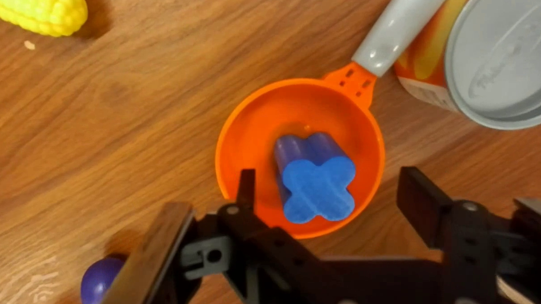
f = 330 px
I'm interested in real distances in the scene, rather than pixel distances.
the point at (256, 113) distance from the point at (89, 181): 12.3 centimetres
straight-line distance the point at (374, 6) to the point at (229, 39): 8.7 centimetres
the shallow orange pot at (254, 136) distance to camera: 21.2 centimetres
